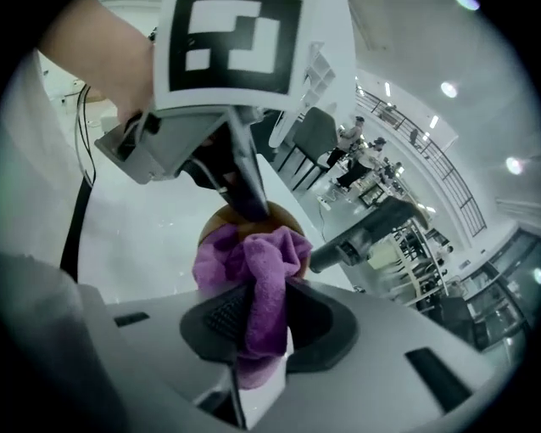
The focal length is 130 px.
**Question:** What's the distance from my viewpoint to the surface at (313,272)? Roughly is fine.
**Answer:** about 216 mm

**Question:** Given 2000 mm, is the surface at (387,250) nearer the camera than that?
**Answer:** yes

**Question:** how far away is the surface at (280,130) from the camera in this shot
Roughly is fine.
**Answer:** about 1032 mm

